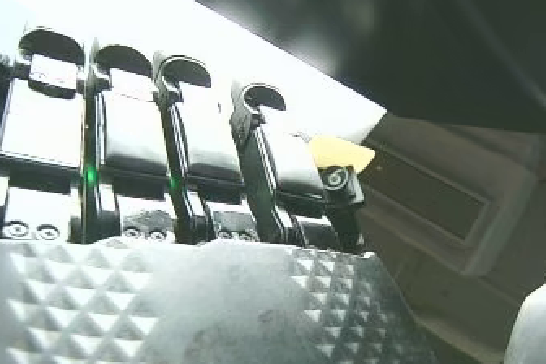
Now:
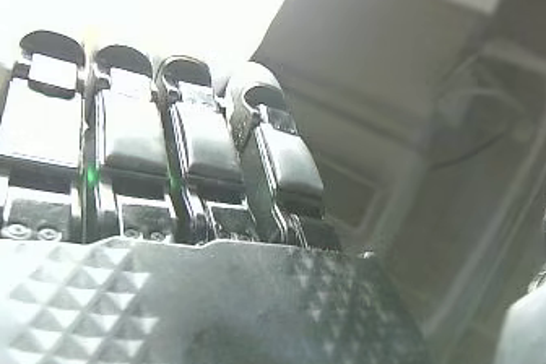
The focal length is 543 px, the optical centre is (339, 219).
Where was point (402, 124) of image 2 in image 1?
[513, 139]
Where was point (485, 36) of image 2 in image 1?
out of view
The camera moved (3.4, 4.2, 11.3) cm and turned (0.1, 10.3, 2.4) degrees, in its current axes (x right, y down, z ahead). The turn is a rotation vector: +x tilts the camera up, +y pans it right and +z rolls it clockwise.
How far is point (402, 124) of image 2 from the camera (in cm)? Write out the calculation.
In image 1: (513, 139)
Lens distortion: small
Without the rotation = (513, 139) rotated by (-0.1, -10.3, -2.4) degrees = (407, 138)
Disparity in y = 138 - 124 = 14 px
Pixels from centre = 138 - 219 = -81 px
Depth = (focal length · move down - pixels from centre · move ahead) / disparity = (543 · 4.2 - (-81) · 11.3) / 14 = (2280.6 - (-915.3)) / 14 = 3195.9 / 14 = 228.3 cm
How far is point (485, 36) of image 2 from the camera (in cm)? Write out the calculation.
In image 1: out of view, so can't triangulate
Depth by eye ≈ 220.5 cm
